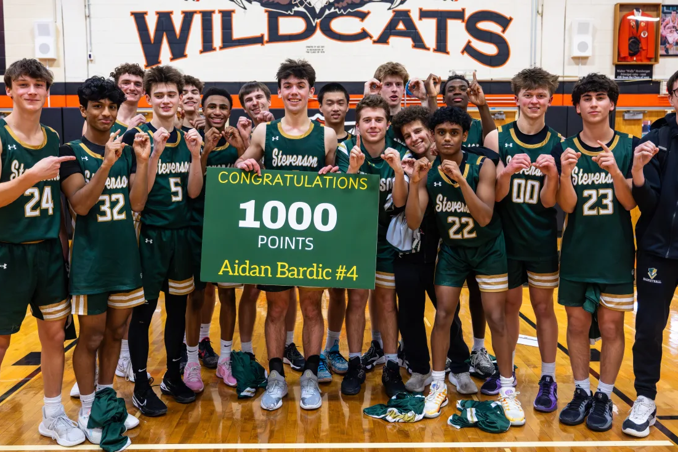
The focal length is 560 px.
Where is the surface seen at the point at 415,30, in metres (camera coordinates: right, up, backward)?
(1.48, 3.76, -10.71)

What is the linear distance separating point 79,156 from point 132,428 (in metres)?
1.72

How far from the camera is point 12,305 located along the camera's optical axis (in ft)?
10.2

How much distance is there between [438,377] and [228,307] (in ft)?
5.63

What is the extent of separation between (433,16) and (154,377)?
8.73 metres

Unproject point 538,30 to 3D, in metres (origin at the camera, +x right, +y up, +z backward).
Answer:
(3.84, 3.76, -10.70)

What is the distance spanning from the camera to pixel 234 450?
329 cm

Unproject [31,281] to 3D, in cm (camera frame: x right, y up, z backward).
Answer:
(-171, -31, -314)

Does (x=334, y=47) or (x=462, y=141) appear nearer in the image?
(x=462, y=141)

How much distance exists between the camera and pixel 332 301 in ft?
15.1

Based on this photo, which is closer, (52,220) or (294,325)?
(52,220)

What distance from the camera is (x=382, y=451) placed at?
3.27 m

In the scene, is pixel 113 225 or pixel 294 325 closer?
pixel 113 225

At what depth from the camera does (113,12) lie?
10.6 metres

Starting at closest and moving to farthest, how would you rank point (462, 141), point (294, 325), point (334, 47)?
point (462, 141) → point (294, 325) → point (334, 47)

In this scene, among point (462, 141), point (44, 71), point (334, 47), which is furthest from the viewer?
point (334, 47)

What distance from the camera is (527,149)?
3.74 m

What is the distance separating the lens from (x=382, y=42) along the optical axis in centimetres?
1076

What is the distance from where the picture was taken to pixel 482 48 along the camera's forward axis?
10.7 m

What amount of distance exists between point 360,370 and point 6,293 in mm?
2383

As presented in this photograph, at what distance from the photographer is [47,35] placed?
1061cm

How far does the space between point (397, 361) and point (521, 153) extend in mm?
1710

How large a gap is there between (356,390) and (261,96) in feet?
8.89
